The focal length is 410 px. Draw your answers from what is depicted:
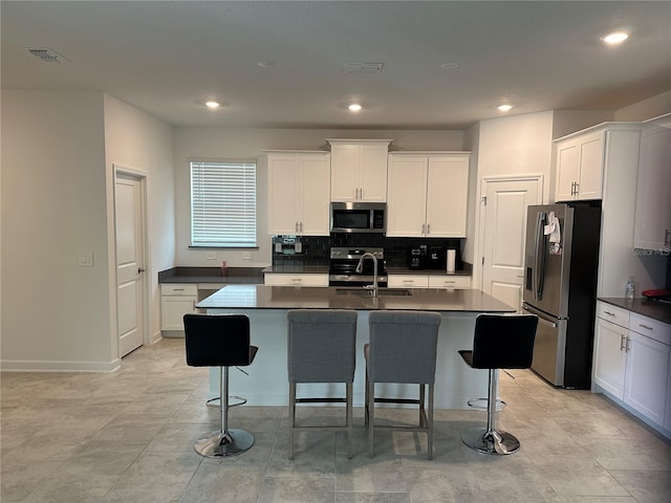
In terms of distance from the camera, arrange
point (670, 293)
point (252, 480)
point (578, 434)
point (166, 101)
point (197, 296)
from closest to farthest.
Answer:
point (252, 480), point (578, 434), point (670, 293), point (166, 101), point (197, 296)

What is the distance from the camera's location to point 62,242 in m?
4.15

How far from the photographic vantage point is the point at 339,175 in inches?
214

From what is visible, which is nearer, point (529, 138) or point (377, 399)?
point (377, 399)

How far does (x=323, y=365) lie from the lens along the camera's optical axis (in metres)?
2.72

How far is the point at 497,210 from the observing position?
16.1ft

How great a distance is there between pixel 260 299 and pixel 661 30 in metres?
3.26

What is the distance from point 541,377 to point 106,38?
188 inches

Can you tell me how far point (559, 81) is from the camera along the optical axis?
3551 mm

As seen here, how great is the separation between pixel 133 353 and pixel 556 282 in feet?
15.1

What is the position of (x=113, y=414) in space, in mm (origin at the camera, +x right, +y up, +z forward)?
(-1795, -1320, 3348)

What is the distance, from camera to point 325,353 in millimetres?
2709

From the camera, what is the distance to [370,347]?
2.70 meters

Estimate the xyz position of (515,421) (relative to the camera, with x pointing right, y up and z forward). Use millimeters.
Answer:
(1441, -1365, 3314)

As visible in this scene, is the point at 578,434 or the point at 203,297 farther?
the point at 203,297

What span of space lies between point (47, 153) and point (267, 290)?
2614 mm

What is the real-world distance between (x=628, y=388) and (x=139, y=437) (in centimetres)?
385

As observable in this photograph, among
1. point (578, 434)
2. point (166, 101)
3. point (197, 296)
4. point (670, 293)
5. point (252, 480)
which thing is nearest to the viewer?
point (252, 480)

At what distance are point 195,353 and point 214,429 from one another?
0.81 m

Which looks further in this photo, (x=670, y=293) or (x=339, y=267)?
(x=339, y=267)

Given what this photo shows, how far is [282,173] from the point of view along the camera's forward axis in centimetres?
546

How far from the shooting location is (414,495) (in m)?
2.40

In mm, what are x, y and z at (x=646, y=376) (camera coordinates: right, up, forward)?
(2412, -972, 3209)
